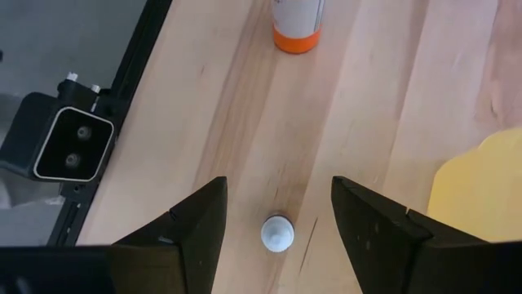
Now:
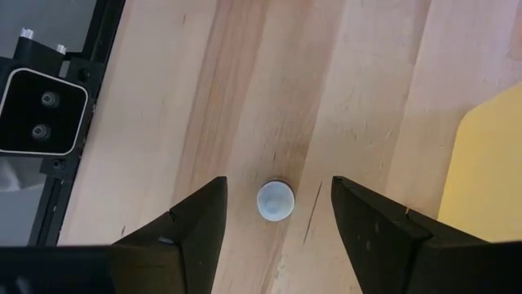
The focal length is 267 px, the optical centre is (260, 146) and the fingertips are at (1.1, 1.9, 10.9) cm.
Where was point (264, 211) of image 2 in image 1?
[267, 242]
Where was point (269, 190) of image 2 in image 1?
[271, 224]
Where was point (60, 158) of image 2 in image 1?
[82, 184]
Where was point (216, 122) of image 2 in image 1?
[226, 160]
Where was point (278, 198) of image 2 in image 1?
[279, 231]
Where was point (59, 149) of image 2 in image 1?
[84, 175]
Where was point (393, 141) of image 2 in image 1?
[380, 186]
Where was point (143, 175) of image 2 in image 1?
[155, 205]
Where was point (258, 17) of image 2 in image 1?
[268, 72]
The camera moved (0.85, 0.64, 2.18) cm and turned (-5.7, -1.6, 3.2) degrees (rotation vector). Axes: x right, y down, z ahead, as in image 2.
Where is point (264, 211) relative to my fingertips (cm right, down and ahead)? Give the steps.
Same point in image 1: (267, 242)
Lens distortion: small
Corrected for the turn = (267, 242) rotated by (5.7, 1.6, -3.2) degrees = (279, 212)
Shift in x = 279 − 264 = 15 px
Pixels from centre = 279 − 260 = 19 px
Depth = (focal length × move right − pixels from centre × move ahead) / shift = (267 × 0.85 − 19 × 2.18) / 15 = (226.95 − 41.42) / 15 = 185.53 / 15 = 12.4 cm
Right of the camera = (x − centre x) × depth / focal length = (264 − 260) × 12.4 / 267 = 0.2 cm
Down from the camera = (y − centre y) × depth / focal length = (211 − 146) × 12.4 / 267 = 3.0 cm
Offset = (right, down, depth) − fingertips = (0.2, 3.0, 12.4) − (1.1, 1.9, 10.9) = (-0.9, 1.1, 1.5) cm
Between the fingers? maybe
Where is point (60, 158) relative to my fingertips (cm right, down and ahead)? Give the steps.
Same point in image 1: (82, 184)
Lens distortion: small
Corrected for the turn = (82, 184) rotated by (5.7, 1.6, -3.2) degrees = (96, 166)
Shift in x = 96 − 60 = 36 px
Pixels from centre = 96 − 260 = -164 px
Depth = (focal length × move right − pixels from centre × move ahead) / shift = (267 × 0.85 − (-164) × 2.18) / 36 = (226.95 − (-357.52)) / 36 = 584.47 / 36 = 16.2 cm
Right of the camera ≈ -12.3 cm
Down from the camera ≈ 0.7 cm
Offset = (right, down, depth) − fingertips = (-12.3, 0.7, 16.2) − (1.1, 1.9, 10.9) = (-13.4, -1.2, 5.3) cm
Between the fingers? no
